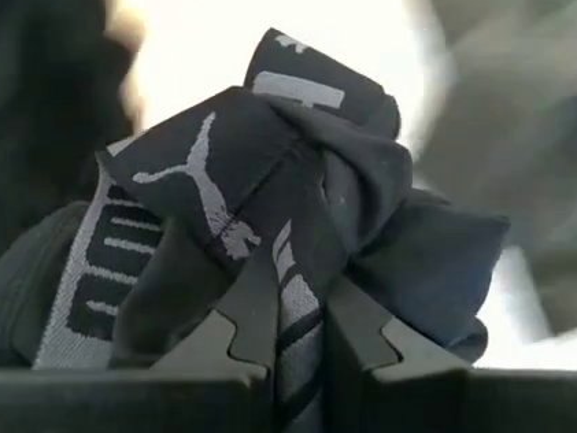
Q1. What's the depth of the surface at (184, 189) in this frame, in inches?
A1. 4.5 in

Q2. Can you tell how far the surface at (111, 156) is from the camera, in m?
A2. 0.121 m

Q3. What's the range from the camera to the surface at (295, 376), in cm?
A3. 8.3 cm

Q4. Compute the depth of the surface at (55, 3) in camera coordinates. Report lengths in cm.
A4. 26.7 cm

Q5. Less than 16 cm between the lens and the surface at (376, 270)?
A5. yes

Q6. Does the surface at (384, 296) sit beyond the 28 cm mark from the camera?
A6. no

